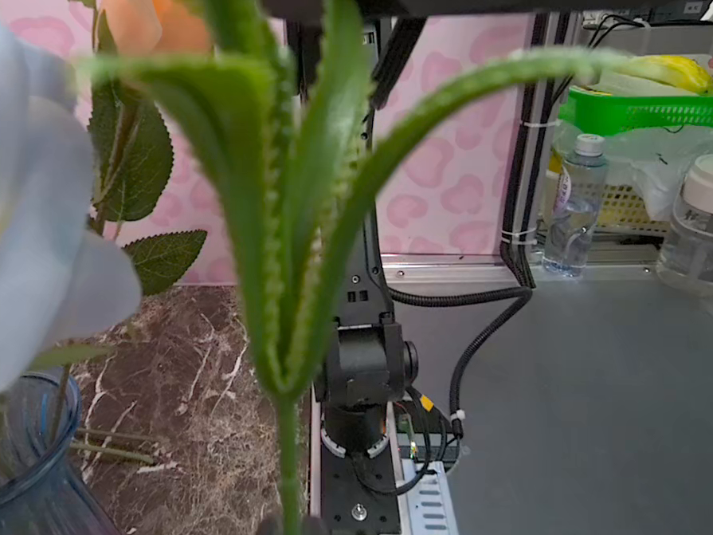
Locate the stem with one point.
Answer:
(292, 467)

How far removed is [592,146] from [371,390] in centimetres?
45.6

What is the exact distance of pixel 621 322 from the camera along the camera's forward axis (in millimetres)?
725

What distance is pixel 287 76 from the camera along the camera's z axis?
2.43 inches

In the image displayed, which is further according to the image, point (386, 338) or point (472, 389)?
point (472, 389)

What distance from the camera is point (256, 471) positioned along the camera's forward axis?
52.9cm

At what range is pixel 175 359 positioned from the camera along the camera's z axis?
25.39 inches

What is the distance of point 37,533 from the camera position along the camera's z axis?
0.302 meters

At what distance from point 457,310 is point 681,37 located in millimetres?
390

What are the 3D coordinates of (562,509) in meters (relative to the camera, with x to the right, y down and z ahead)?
(0.179, 0.202, 0.518)

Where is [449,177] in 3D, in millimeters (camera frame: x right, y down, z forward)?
(124, -120, 769)

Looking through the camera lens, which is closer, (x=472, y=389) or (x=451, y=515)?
(x=451, y=515)

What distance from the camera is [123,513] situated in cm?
48.5

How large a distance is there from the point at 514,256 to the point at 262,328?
0.757 meters

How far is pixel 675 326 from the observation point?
721 mm

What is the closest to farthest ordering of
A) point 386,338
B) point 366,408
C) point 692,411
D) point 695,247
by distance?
point 386,338, point 366,408, point 692,411, point 695,247

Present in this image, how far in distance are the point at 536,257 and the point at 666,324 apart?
171mm

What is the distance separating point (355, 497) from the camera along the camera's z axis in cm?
50.2
